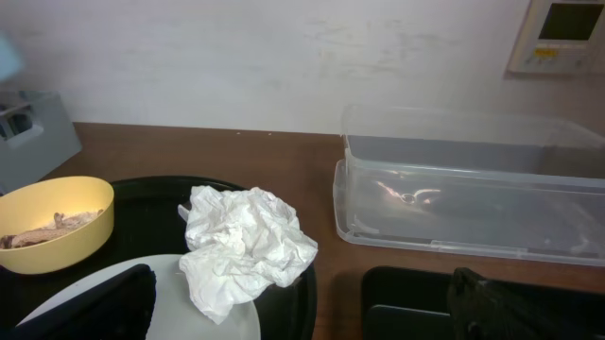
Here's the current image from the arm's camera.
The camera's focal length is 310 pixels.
Hey, can you tell me if the napkin at (x=252, y=253) is narrower than 0.051 meters? (Y/N)
N
The napkin at (x=252, y=253) doesn't move. Which way, right or left, does the round black tray at (x=147, y=234) need to travel in the image to reach it?
Right
Direction check: does moving the napkin at (x=252, y=253) to the yellow bowl at (x=68, y=195) mean going left or right in the image?
Left
To bring the yellow bowl at (x=68, y=195) over to the napkin at (x=252, y=253), does the robot need to move it down or up in the image?
Down
